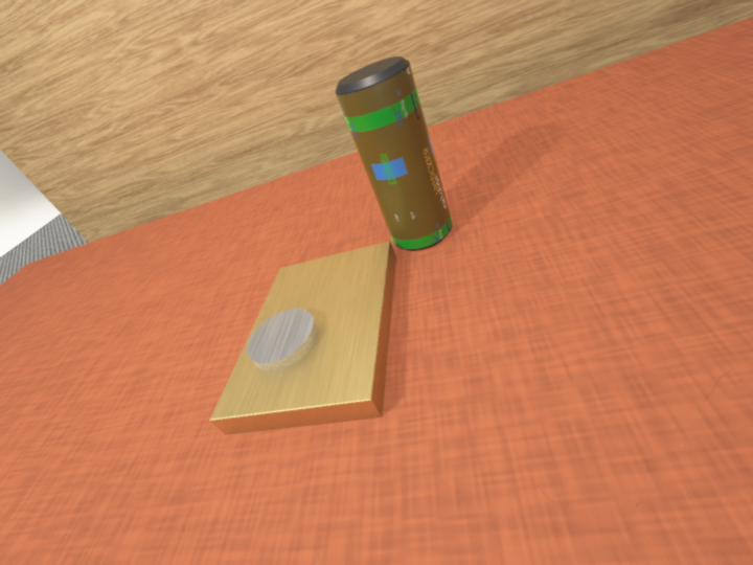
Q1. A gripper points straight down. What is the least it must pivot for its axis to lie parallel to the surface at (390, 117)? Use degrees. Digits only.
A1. 0

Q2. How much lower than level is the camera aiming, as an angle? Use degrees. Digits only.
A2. 35

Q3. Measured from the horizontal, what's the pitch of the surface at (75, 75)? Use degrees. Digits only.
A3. 90

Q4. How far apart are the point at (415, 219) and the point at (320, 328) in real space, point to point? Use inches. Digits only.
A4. 4.3

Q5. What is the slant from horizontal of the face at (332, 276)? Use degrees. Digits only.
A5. 0

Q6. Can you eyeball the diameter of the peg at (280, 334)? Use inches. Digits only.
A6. 1.9

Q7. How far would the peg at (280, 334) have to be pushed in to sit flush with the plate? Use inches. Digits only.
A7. 0.3

